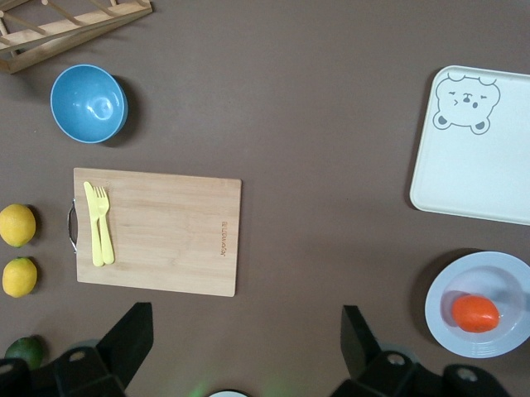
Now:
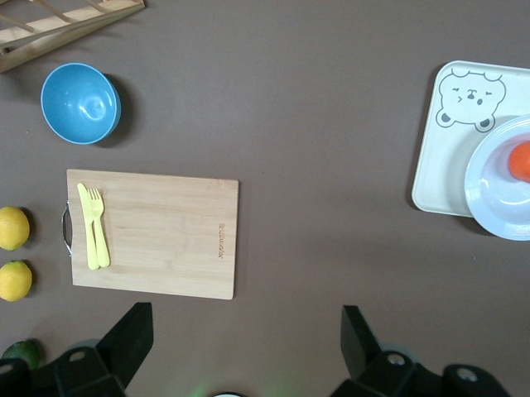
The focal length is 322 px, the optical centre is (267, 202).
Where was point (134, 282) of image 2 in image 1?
[138, 279]
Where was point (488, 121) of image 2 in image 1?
[483, 123]
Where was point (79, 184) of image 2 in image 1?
[85, 183]
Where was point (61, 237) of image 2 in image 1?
[67, 234]
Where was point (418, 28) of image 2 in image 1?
[416, 34]
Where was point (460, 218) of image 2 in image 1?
[458, 218]
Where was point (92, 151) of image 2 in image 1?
[99, 150]
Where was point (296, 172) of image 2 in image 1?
[298, 172]
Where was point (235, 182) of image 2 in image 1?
[238, 181]
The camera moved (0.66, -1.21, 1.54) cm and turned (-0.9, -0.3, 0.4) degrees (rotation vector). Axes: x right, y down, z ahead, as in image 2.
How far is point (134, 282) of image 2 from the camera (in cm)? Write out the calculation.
In image 1: (138, 279)
Lens distortion: small
With the camera's turn undone = (138, 279) rotated by (0.9, 0.3, -0.4) degrees = (141, 274)
Parallax in y = 274 − 282 = -8 px, too small to triangulate
Depth ≈ 64.2 cm
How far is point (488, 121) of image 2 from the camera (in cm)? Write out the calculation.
In image 1: (483, 123)
Lens distortion: small
With the camera's turn undone = (483, 123) rotated by (0.9, 0.3, -0.4) degrees = (486, 116)
Parallax in y = 116 − 121 = -5 px, too small to triangulate
Depth ≈ 56.8 cm
